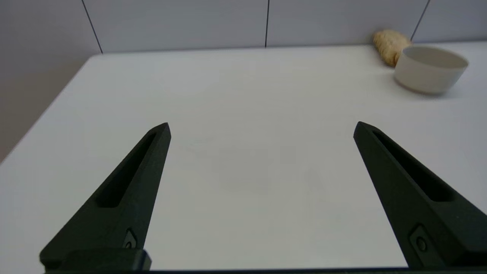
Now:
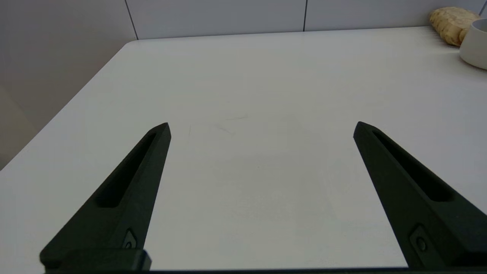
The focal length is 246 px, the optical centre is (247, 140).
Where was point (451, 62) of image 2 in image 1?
[388, 82]
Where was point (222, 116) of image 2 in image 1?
[191, 137]
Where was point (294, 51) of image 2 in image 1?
[257, 69]
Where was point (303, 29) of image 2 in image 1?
[265, 45]
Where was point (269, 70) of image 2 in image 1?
[234, 88]
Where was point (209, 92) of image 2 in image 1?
[178, 112]
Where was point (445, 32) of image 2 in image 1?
[384, 53]
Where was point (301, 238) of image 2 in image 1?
[261, 249]
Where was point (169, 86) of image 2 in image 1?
[138, 106]
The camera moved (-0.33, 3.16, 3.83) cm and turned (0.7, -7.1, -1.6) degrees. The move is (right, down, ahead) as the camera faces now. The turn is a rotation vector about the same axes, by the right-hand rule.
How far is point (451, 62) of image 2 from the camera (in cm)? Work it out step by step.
In image 1: (388, 82)
Lens distortion: small
Corrected for the turn = (388, 82) rotated by (-0.7, 7.1, 1.6) degrees = (433, 85)
Shift in y = 85 - 62 = 23 px
Pixels from centre = 85 - 140 = -55 px
Depth = (focal length × move down - pixels from centre × move ahead) / shift = (246 × 3.16 - (-55) × 3.83) / 23 = (777.36 - (-210.65)) / 23 = 988.01 / 23 = 43.0 cm
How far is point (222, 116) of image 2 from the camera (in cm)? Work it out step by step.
In image 1: (191, 137)
Lens distortion: small
Corrected for the turn = (191, 137) rotated by (-0.7, 7.1, 1.6) degrees = (222, 139)
Shift in y = 139 - 116 = 23 px
Pixels from centre = 139 - 140 = -1 px
Depth = (focal length × move down - pixels from centre × move ahead) / shift = (246 × 3.16 - (-1) × 3.83) / 23 = (777.36 - (-3.83)) / 23 = 781.19 / 23 = 34.0 cm
